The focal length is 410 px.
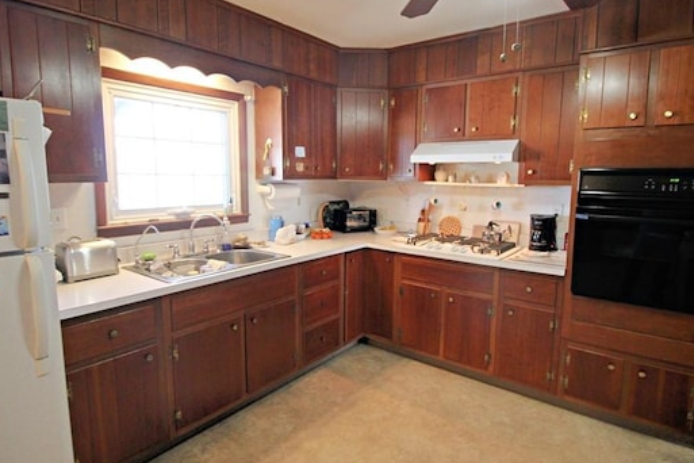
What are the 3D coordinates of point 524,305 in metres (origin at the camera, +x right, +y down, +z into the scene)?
(1.19, 0.49, 2.75)

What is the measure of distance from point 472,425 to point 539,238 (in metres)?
1.37

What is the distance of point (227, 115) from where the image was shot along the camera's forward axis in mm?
3185

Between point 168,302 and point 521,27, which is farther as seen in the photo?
point 521,27

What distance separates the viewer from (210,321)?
7.75 ft

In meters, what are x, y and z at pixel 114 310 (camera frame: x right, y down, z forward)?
(-1.09, 0.37, 1.94)

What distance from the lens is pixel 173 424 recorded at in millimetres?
2243

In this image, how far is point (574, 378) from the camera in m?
2.62

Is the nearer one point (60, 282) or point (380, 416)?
point (60, 282)

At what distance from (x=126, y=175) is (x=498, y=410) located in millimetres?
2826

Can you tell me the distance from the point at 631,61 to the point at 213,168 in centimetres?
278

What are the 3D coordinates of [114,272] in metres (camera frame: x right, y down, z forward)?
(-1.29, 0.23, 2.30)

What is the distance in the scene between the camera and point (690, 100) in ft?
7.04

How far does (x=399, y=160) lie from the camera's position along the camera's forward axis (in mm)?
3593

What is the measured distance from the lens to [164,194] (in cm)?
286

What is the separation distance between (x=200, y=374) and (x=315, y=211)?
1.95m

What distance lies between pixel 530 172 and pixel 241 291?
2.16 metres

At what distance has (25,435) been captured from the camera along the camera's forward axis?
155cm

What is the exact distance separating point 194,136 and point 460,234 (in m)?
2.30

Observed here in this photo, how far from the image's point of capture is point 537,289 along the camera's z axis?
8.83 feet

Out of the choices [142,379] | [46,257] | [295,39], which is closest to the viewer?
[46,257]

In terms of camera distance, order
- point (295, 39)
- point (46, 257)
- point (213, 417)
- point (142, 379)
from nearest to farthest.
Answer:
point (46, 257)
point (142, 379)
point (213, 417)
point (295, 39)

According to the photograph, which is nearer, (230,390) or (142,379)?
(142,379)
